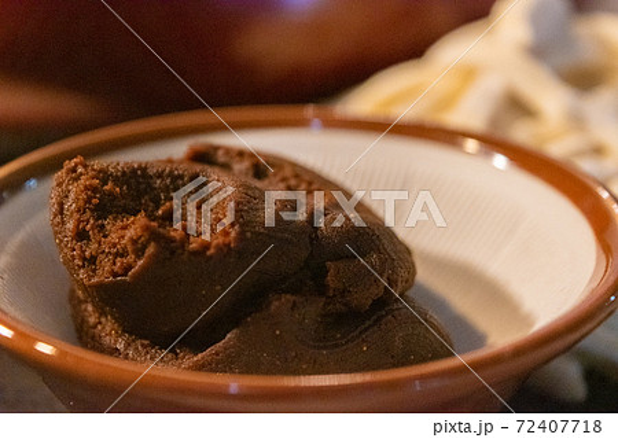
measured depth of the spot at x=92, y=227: 29.5 cm
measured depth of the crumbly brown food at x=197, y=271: 28.0 cm
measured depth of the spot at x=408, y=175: 39.7 cm
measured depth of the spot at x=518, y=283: 34.3 cm
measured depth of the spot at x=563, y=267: 32.6 cm
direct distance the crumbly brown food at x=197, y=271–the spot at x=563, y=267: 10.7 cm
